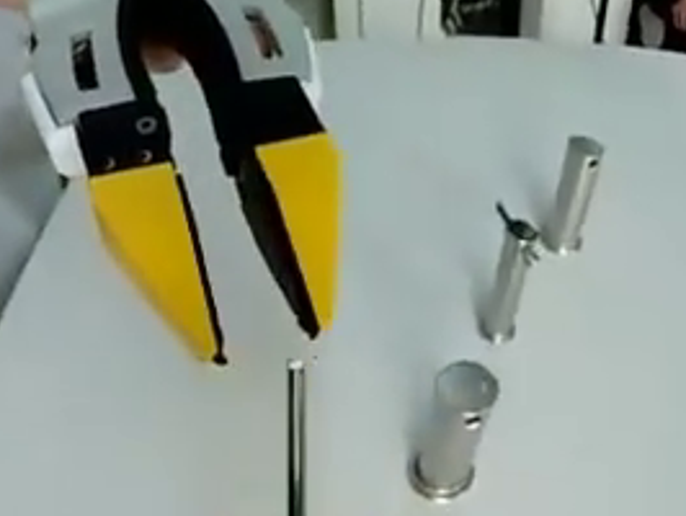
[request] The surface at 506,457 or the surface at 153,148, which one's closer? Answer in a sentence.
[reply] The closer one is the surface at 153,148.
[request] So how far away from us is the surface at 560,331 in this picture? Answer in a sentence.
[reply] That's 25.2 centimeters.
[request] Tell me the distance from the viewpoint to the surface at 509,256. Answer in a sentence.
[reply] It's about 21.5 centimeters away.
